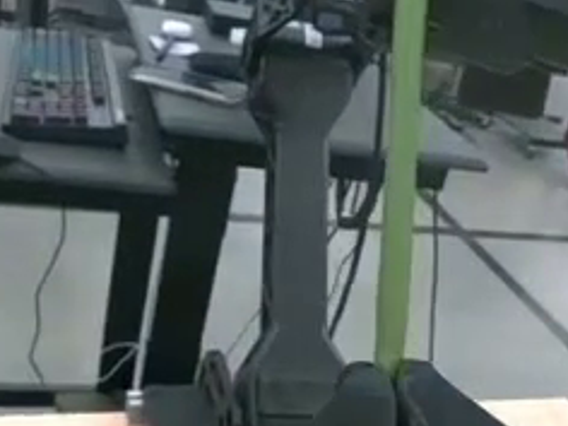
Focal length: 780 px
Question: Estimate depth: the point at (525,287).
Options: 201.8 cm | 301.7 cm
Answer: 301.7 cm

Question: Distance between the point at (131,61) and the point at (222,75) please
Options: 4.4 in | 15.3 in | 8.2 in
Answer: 8.2 in

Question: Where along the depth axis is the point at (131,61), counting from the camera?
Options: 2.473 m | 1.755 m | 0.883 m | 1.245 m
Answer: 1.245 m

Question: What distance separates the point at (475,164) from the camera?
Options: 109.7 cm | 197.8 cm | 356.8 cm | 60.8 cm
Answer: 109.7 cm

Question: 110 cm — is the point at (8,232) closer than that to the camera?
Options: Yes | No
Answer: No

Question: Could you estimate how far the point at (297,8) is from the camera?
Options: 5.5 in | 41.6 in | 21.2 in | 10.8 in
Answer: 21.2 in

